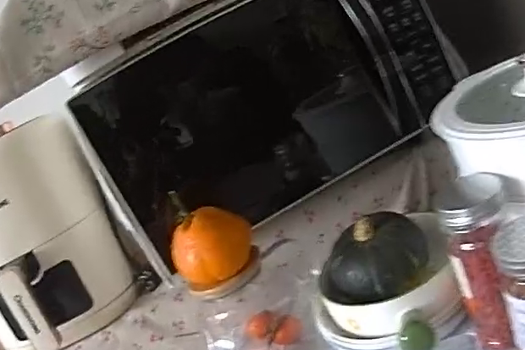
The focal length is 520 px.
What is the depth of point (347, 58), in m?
0.590
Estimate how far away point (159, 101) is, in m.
0.550
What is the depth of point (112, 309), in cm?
67.1
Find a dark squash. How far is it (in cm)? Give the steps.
Location: (380, 257)
Edge pixels: (321, 271), (427, 244)
Size in pixels = √((427 - 321)² + (271 - 244)²) = 109 px
Physical size ≈ 10.6 cm
Distance from the camera = focal length × physical size / size in pixels = 520 × 10.6 / 109 = 50.6 cm
